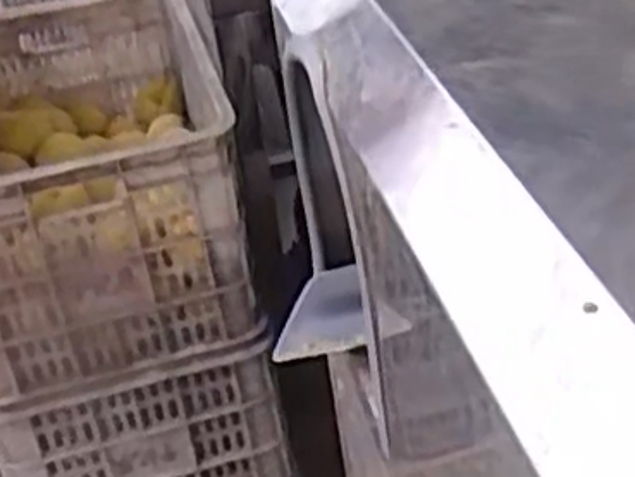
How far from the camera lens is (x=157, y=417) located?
4.322ft

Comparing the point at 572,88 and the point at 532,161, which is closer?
the point at 532,161

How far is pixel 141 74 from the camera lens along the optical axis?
1588 mm

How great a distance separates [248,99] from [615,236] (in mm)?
978

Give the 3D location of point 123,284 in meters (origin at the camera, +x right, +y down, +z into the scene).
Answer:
(-0.211, 0.050, 1.231)

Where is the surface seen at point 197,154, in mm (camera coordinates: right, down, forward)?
(-123, -87, 1160)

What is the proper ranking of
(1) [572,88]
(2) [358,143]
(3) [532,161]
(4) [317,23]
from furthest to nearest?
(4) [317,23], (2) [358,143], (1) [572,88], (3) [532,161]

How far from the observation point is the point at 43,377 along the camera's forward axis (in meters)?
1.26

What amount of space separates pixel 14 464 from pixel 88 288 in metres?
0.24

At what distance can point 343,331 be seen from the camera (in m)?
0.70

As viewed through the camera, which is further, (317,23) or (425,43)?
(317,23)

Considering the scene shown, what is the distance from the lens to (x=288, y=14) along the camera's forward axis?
665 millimetres

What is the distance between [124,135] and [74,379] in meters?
0.36

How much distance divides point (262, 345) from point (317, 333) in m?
0.60

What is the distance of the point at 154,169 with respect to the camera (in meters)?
1.15

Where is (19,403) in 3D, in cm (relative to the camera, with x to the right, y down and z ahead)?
(-33.0, 18.3, 126.4)

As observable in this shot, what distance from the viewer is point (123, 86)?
1601 millimetres

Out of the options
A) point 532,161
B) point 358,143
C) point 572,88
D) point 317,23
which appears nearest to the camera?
point 532,161

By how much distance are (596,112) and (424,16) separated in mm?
144

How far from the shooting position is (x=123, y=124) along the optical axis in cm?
151.4

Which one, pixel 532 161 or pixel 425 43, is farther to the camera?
pixel 425 43

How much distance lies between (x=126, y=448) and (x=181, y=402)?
0.09 m

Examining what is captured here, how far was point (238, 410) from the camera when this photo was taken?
4.379ft
